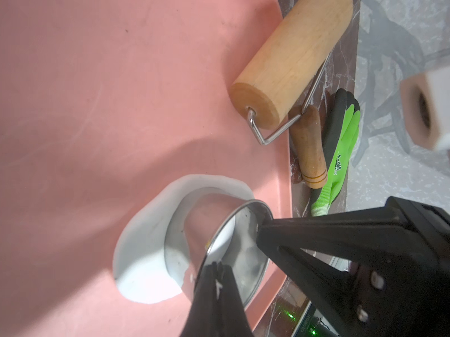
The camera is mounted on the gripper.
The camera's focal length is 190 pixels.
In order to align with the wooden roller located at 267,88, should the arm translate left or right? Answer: right
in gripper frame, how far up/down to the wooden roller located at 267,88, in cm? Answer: up: 7.7 cm
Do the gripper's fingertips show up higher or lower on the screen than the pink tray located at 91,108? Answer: lower
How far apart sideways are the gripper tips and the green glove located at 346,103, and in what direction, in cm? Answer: right: 19.7 cm
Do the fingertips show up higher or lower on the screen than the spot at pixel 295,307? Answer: higher
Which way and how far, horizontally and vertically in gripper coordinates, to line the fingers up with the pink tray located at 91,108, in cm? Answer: left: 5.4 cm / up: 7.3 cm
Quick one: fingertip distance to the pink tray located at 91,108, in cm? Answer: 9.3 cm
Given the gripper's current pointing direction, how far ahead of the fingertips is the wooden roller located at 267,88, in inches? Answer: 2.1 in
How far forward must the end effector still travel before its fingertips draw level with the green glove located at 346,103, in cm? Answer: 23.4 cm
